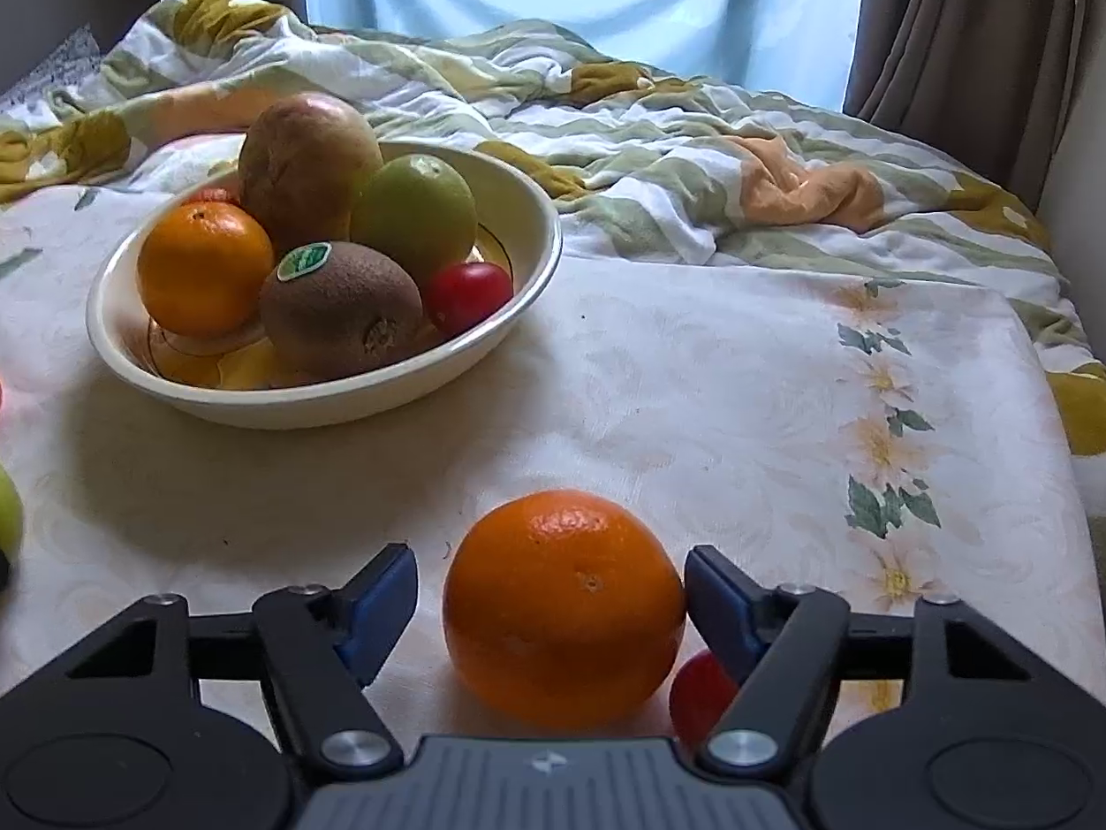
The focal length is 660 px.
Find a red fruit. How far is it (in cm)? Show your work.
Position in the image: (460, 294)
Edge pixels: (429, 316), (503, 268)
Apparent size = √((503 - 429)² + (316 - 268)²) = 88 px
Real size ≈ 3.2 cm
Depth = focal length × real size / apparent size = 660 × 3.2 / 88 = 24.0 cm
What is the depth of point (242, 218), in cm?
22.9
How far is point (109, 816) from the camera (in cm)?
3.9
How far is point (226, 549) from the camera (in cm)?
17.9
